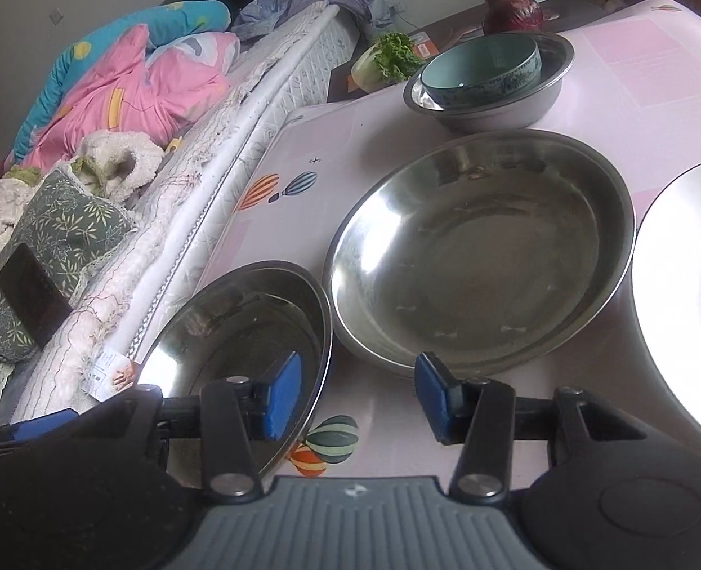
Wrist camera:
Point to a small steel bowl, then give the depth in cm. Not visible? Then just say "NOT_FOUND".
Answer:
(513,99), 28 centimeters
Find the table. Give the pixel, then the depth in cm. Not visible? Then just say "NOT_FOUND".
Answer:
(648,83), 28 centimeters
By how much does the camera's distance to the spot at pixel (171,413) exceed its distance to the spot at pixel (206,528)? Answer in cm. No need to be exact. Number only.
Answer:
4
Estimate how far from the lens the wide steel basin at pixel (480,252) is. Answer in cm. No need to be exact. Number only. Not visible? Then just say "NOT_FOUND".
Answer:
27
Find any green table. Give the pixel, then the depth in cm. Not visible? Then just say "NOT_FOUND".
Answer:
NOT_FOUND
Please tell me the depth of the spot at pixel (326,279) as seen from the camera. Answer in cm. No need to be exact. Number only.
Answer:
27
